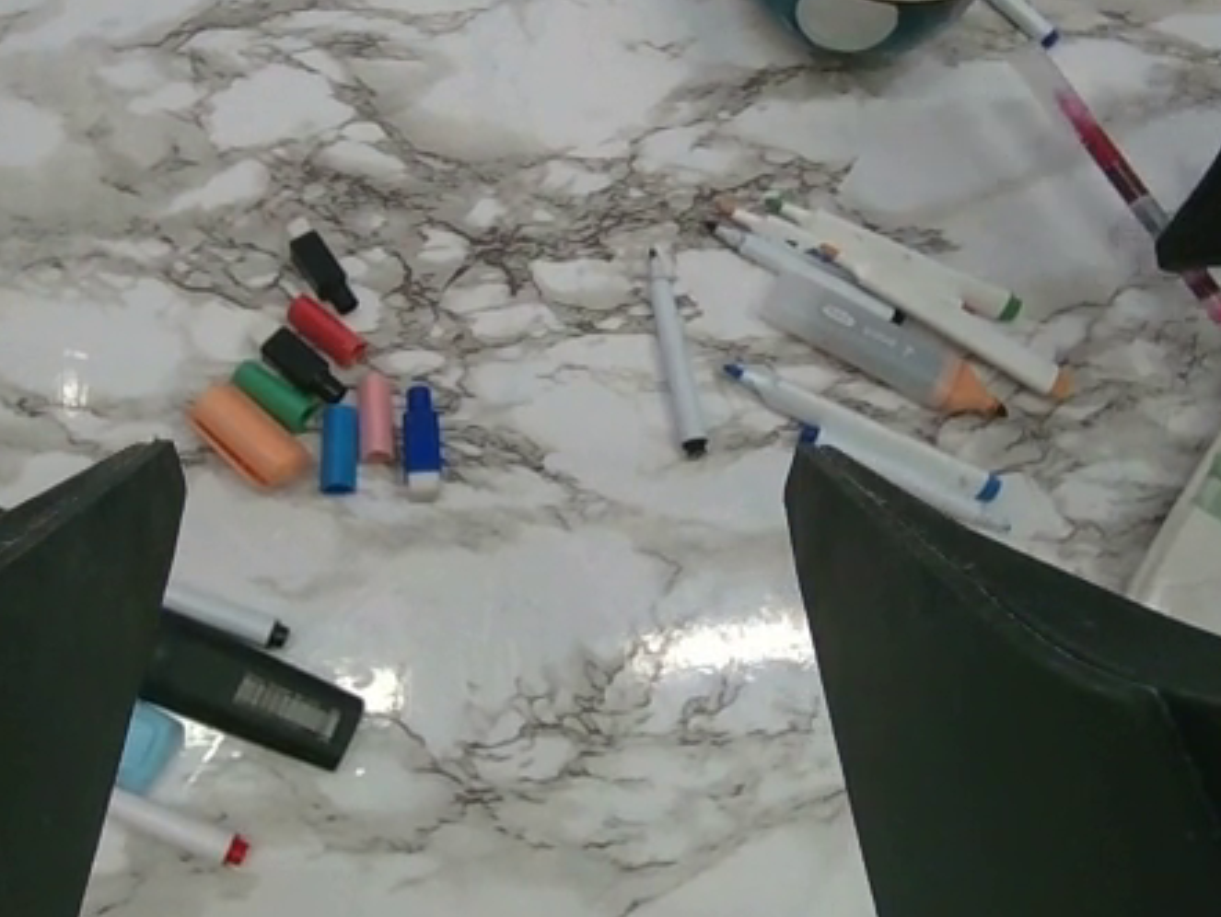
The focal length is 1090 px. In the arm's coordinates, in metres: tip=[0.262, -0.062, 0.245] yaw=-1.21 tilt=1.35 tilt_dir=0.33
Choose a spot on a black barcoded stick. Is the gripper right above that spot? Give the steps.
Black barcoded stick: pixel (252, 694)
Going straight down, the gripper lands at: (419, 712)
Gap right in the picture: about -0.052 m
Gap up in the picture: about 0.003 m
Picture right, in the arm's axes = (cos(yaw), sin(yaw)) = (cos(-1.21), sin(-1.21)) = (0.353, -0.936)
Picture up, in the arm's axes = (-sin(yaw), cos(yaw)) = (0.936, 0.353)
Move = gap right * picture right + gap up * picture up = -0.052 * (0.353, -0.936) + 0.003 * (0.936, 0.353) = (-0.016, 0.050) m
Goal = tip + move = (0.262, -0.062) + (-0.016, 0.050) = (0.246, -0.012) m
Distance to move = sqrt((-0.016)^2 + 0.050^2) = 0.052 m
Lined up (within 0.02 m)? 0.052 >= 0.02, so no
